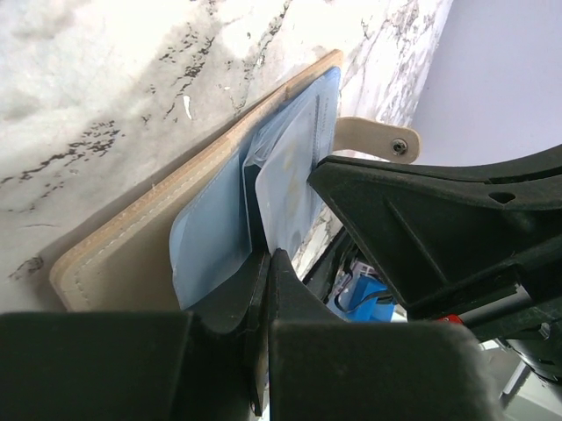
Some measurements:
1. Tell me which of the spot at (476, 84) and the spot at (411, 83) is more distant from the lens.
spot at (476, 84)
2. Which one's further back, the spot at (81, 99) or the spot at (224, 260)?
spot at (224, 260)
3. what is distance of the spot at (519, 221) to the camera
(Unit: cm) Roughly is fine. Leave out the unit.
14
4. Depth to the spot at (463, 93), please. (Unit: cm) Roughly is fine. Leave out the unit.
62
